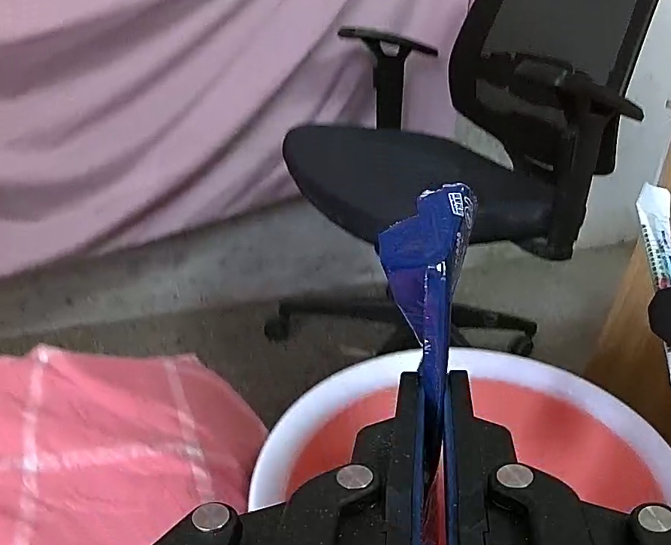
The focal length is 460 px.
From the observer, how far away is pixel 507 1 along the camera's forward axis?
81.2 centimetres

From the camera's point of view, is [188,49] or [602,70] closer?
[602,70]

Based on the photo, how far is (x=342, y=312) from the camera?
104.8 cm

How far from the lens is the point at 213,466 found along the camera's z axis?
0.240 meters

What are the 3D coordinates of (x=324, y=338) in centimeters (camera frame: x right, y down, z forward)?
(-2.9, 15.7, 110.5)

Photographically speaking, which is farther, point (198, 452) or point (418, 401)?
point (198, 452)

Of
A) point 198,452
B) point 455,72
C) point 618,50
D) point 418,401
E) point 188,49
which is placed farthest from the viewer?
point 455,72

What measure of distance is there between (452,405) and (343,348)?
3.259 feet

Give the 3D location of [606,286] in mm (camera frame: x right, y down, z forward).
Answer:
(979, 53, 1476)

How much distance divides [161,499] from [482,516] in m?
0.194

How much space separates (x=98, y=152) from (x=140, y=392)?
2.342ft

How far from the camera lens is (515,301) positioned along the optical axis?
133.4cm

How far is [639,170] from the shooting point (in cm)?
166.5

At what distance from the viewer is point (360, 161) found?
69.3 cm

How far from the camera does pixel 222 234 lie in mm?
1104

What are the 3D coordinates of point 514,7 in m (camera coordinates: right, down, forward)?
(0.348, -0.561, 0.795)

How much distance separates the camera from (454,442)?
0.085 metres

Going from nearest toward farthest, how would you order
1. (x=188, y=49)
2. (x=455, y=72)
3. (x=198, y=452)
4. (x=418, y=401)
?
(x=418, y=401) < (x=198, y=452) < (x=188, y=49) < (x=455, y=72)

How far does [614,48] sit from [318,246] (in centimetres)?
86.3

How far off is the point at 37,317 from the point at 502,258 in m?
1.491

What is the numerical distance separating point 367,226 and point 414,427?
19.04 inches

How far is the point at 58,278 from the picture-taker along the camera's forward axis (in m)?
0.974

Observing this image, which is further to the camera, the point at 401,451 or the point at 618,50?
the point at 618,50
